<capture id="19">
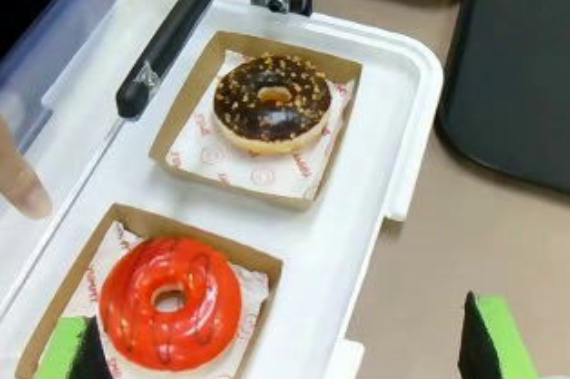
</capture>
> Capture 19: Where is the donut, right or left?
Left.
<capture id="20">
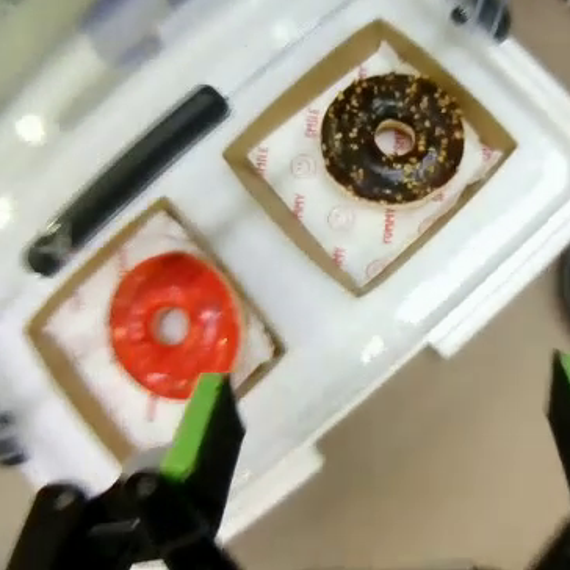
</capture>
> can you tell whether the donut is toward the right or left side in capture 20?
Right.
